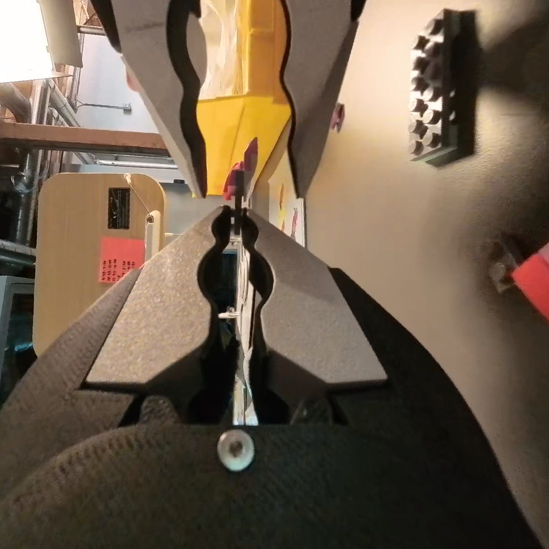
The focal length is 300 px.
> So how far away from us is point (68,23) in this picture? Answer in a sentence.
From the lens, point (68,23) is about 64.9cm away.
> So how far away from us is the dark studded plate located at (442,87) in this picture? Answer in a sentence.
From the lens, the dark studded plate located at (442,87) is about 10.5cm away.
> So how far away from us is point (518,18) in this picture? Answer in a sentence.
From the lens, point (518,18) is about 8.7cm away.
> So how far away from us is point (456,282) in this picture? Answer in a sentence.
From the lens, point (456,282) is about 11.1cm away.
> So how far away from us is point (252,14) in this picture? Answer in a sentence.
From the lens, point (252,14) is about 25.0cm away.
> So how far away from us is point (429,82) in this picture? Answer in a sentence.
From the lens, point (429,82) is about 11.1cm away.
